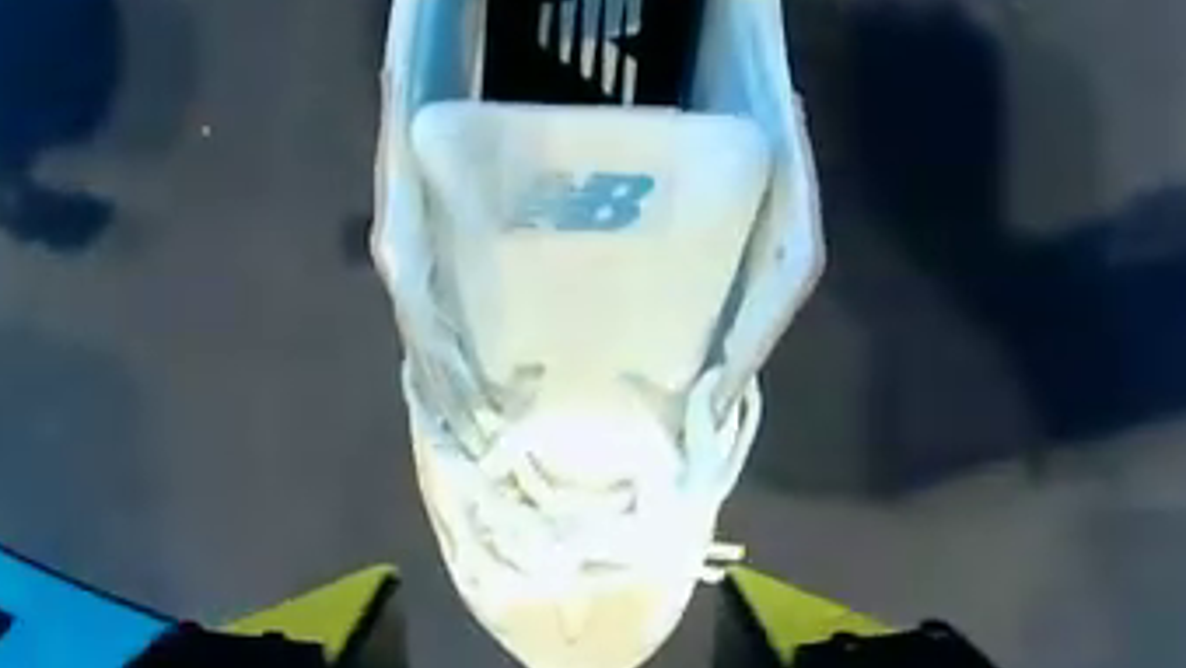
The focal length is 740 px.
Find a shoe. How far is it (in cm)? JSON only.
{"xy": [596, 190], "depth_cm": 13.6}
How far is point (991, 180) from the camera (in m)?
0.233
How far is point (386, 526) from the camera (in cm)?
28.5
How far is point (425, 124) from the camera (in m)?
0.140
